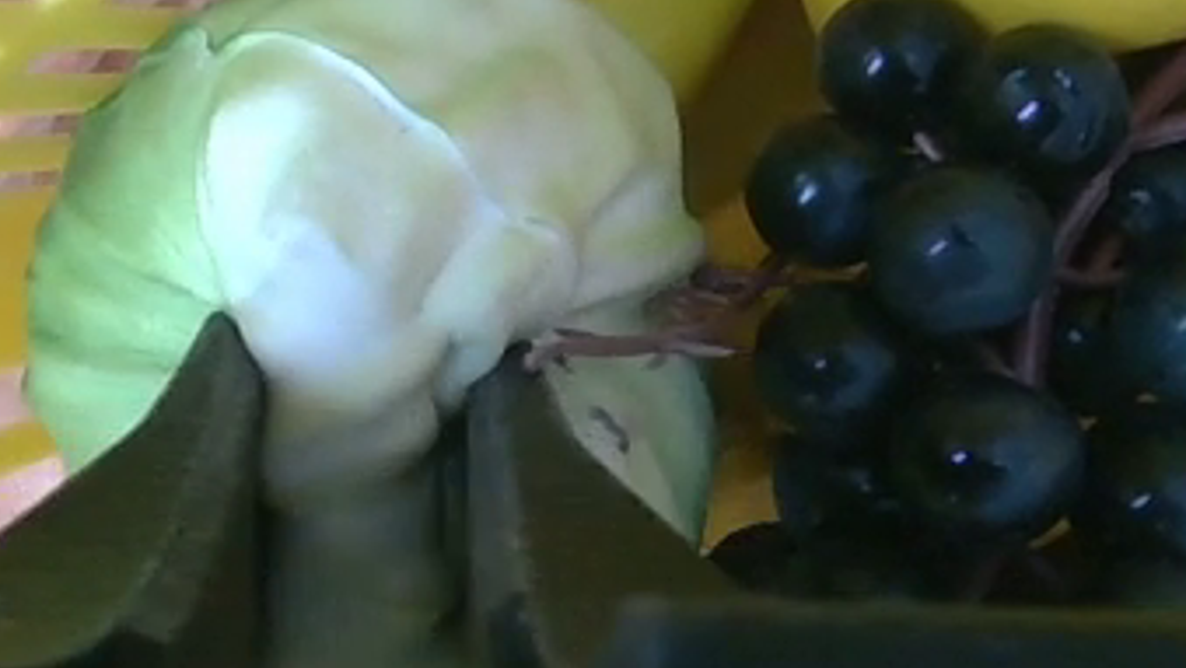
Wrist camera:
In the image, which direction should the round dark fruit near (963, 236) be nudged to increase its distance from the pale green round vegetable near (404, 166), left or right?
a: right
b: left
a
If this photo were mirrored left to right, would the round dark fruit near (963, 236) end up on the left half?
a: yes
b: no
a
